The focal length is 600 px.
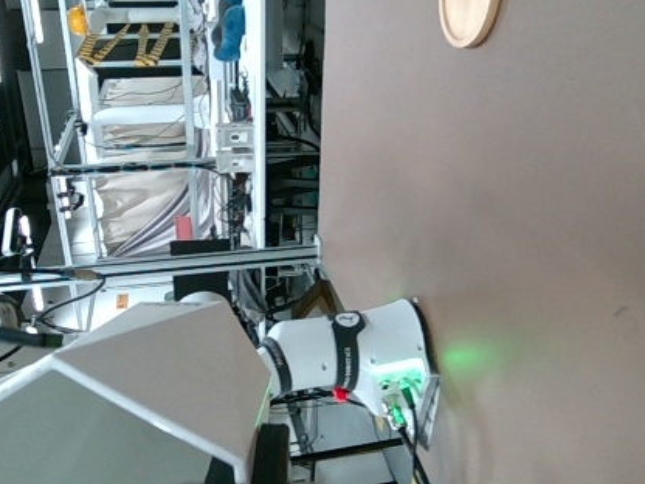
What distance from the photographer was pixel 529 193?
0.674 metres

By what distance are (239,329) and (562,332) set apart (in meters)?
0.526

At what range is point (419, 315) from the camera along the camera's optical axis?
0.994 metres

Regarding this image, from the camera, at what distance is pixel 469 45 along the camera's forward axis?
0.757 m

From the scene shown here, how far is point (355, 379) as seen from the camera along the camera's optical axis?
938mm

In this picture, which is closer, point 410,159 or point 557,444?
point 557,444

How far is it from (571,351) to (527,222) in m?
0.147

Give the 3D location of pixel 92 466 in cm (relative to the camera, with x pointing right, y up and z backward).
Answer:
(-6.8, -6.6, -17.4)

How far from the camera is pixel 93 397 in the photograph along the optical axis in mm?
173

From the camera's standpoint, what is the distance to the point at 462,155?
0.823 m

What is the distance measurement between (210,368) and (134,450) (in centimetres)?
4.4

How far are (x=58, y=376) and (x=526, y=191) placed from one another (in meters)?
0.607

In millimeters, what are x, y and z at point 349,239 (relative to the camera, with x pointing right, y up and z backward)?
(62, 6, -1412)

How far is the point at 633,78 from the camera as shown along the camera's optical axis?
51.1 cm

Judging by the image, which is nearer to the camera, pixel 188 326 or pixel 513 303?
pixel 188 326

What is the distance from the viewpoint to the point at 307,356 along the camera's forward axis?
902mm

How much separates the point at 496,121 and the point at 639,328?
0.998 ft

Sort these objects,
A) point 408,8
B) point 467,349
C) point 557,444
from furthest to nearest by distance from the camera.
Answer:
1. point 408,8
2. point 467,349
3. point 557,444

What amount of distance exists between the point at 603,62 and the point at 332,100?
0.953 m

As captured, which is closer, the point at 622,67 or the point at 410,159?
the point at 622,67

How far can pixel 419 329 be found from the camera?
0.966 metres

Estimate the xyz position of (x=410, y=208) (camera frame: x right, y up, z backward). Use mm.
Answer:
(147, 57, -1023)

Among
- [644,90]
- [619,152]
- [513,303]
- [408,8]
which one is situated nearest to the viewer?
[644,90]
